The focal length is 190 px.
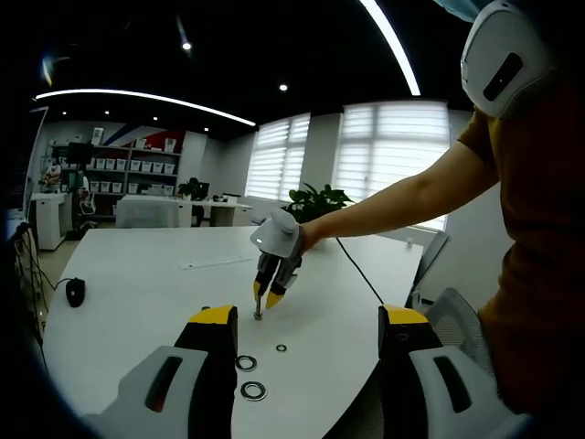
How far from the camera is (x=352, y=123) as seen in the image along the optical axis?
2680 mm

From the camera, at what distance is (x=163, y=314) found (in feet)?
0.951

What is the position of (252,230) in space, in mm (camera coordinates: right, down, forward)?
(-340, 42, 1332)

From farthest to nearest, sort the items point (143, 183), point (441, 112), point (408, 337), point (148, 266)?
point (143, 183)
point (441, 112)
point (148, 266)
point (408, 337)

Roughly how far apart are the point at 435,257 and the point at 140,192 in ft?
16.805

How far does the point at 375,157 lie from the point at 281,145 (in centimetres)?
205.5

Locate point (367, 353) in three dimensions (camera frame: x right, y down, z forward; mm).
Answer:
(128, 247, 294)

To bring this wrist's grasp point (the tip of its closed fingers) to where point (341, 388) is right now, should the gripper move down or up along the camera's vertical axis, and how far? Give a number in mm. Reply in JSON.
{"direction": "down", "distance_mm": 189}

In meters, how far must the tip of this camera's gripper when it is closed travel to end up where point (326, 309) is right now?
0.376

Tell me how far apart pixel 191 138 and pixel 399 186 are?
5.536 m

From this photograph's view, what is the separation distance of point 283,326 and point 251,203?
4.038m

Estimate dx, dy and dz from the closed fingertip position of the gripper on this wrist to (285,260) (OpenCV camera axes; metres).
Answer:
(-0.032, 0.008, 0.238)

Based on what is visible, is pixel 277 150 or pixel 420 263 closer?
pixel 420 263

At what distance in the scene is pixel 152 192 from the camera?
3.330 meters

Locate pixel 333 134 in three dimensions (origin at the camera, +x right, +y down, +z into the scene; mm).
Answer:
(520, -1443, 2873)

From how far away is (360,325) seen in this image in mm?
394

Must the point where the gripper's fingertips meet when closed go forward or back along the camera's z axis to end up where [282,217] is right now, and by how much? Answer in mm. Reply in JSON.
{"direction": "forward", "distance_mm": 192}

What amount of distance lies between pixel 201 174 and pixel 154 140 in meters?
1.726

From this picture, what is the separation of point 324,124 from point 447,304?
327.4 centimetres

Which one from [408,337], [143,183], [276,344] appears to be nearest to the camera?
[408,337]

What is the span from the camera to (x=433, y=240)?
114.6 centimetres

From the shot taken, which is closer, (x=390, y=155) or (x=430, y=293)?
(x=430, y=293)

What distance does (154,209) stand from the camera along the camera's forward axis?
4.079 feet

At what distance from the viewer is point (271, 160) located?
393.9cm

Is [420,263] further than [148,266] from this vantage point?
Yes

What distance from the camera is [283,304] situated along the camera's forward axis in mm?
453

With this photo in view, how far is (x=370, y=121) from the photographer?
8.145ft
